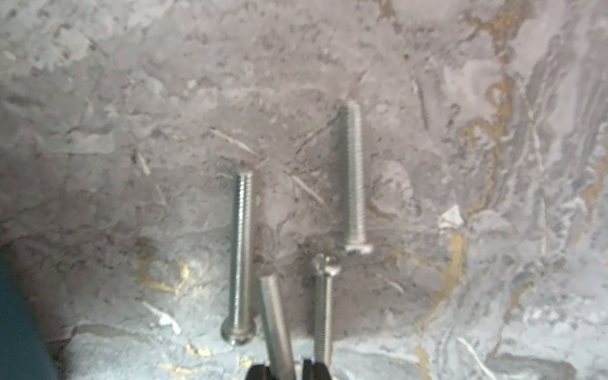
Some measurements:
### Tell me the distance between the camera and the screw at (275, 325).
Its depth is about 10.2 centimetres.

### Going by depth from the camera, is point (199, 334) the nearer one relative to point (175, 79)?
nope

### Find the real distance, not the image one, between point (134, 239) and the screw at (275, 325).
Around 4.2 centimetres, point to point.

